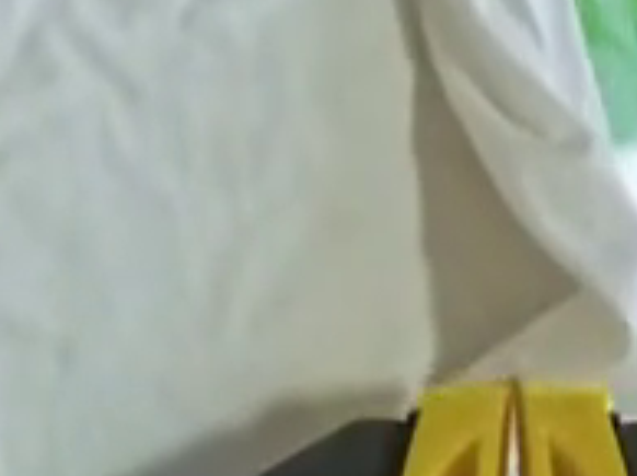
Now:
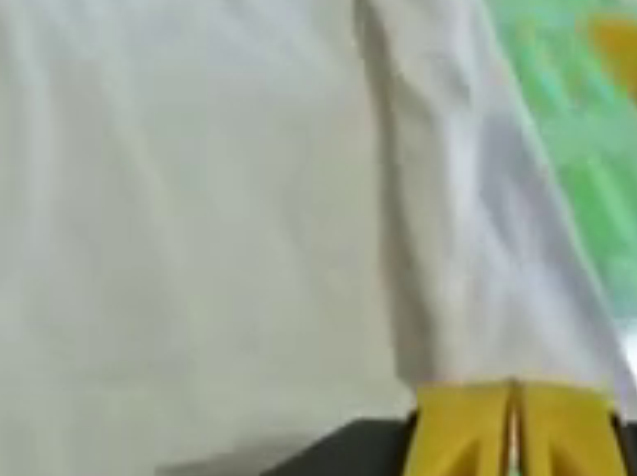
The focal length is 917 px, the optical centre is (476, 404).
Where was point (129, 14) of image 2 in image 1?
out of view
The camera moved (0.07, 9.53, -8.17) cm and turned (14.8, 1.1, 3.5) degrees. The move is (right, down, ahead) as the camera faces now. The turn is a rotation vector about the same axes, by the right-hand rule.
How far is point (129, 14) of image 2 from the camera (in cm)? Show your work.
In image 1: out of view, so can't triangulate
Depth by eye: about 22.9 cm
